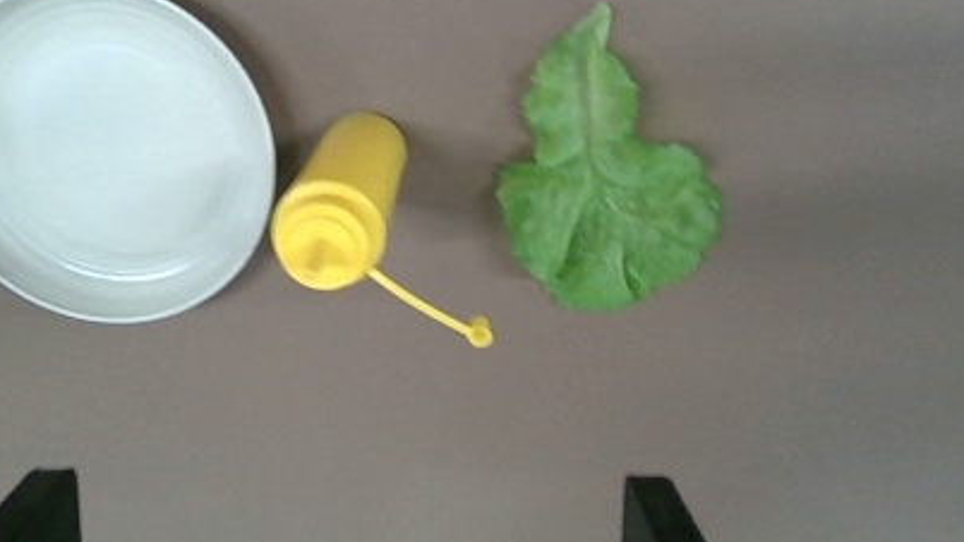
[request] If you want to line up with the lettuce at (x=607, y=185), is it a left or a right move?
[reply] The lettuce at (x=607, y=185) is positioned to the gripper's right.
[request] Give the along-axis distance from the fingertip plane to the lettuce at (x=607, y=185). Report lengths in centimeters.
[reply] The axial distance from the jaws to the lettuce at (x=607, y=185) is 34.5cm.
